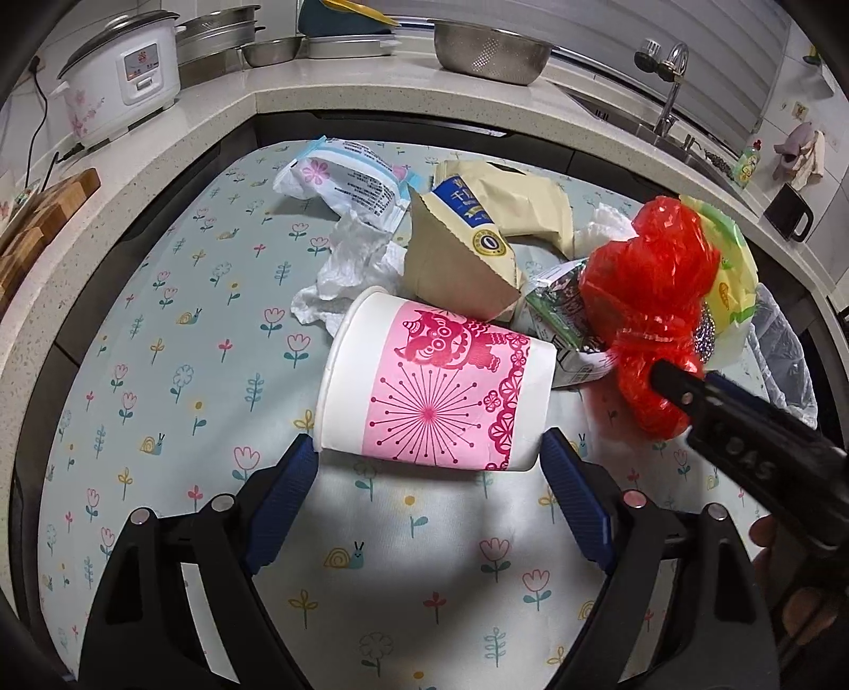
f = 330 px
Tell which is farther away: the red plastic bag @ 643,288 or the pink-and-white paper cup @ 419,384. the red plastic bag
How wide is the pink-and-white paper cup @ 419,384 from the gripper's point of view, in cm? 5.9 cm
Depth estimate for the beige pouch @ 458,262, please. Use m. 0.133 m
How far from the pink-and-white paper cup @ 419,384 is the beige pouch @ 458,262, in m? 0.054 m
